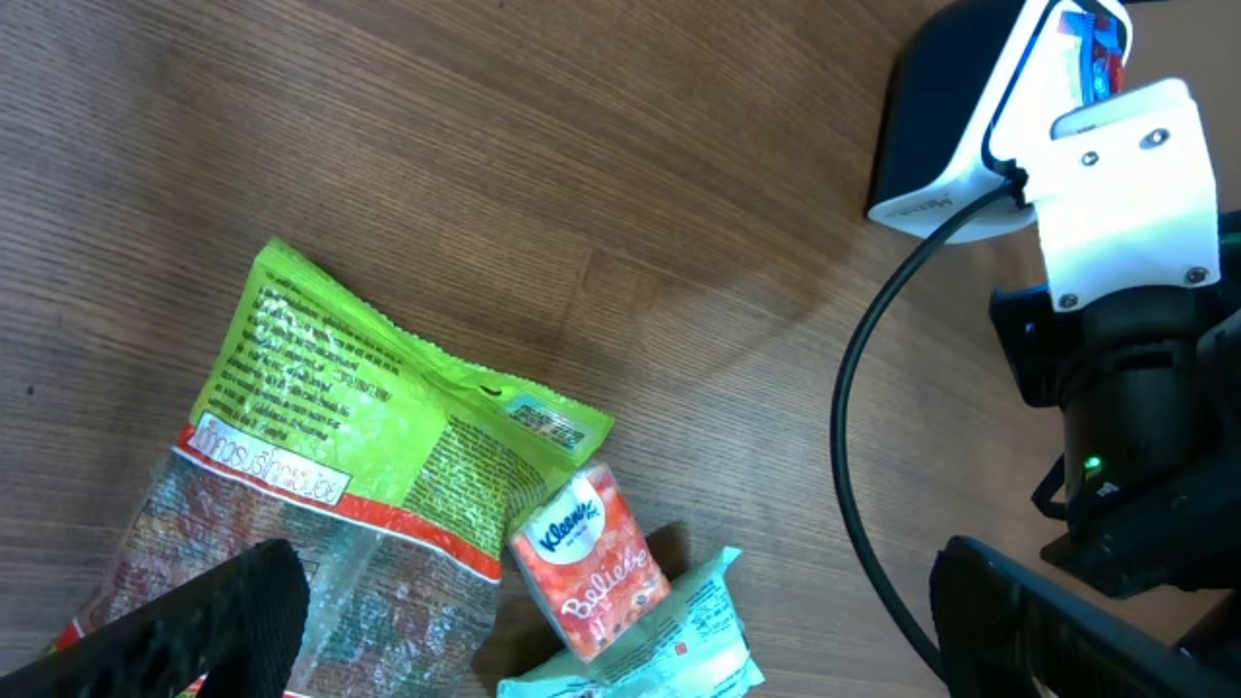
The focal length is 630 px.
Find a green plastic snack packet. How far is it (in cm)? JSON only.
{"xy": [369, 448], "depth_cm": 20.8}
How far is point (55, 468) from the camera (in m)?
0.200
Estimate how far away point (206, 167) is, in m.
0.212
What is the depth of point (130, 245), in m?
0.204
